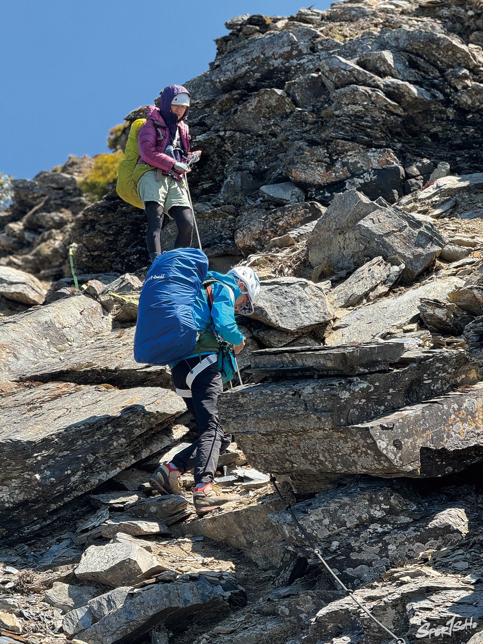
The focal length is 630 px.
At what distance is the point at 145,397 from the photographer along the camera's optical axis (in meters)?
8.96

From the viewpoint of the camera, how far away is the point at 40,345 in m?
11.3

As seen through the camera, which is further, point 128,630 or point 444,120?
point 444,120

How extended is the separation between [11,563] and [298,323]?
509 centimetres

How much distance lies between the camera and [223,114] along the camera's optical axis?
61.1 ft

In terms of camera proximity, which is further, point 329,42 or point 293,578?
point 329,42

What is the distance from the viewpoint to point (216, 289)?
786cm

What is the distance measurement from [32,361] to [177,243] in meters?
3.29

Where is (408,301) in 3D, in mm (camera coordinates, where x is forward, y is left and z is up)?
(9945, -2644, 322)

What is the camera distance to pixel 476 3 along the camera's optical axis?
1902cm

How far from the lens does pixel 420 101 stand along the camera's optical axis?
16.9 meters

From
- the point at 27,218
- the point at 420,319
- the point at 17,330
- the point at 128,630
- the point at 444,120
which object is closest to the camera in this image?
the point at 128,630

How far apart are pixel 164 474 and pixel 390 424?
314cm

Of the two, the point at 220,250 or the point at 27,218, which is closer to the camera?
the point at 220,250

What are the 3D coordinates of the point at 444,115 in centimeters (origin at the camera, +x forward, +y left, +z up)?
(1698, -548, 558)

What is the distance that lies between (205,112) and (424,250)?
32.8 feet

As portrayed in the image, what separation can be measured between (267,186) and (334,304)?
255 inches

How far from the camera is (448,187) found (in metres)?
14.9

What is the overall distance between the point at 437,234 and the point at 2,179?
42323mm

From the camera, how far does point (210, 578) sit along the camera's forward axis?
641cm

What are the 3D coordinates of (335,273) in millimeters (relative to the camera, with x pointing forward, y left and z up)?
(12445, -1864, 970)

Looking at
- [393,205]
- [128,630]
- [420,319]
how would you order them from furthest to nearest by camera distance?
1. [393,205]
2. [420,319]
3. [128,630]

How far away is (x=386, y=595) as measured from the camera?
5.18 meters
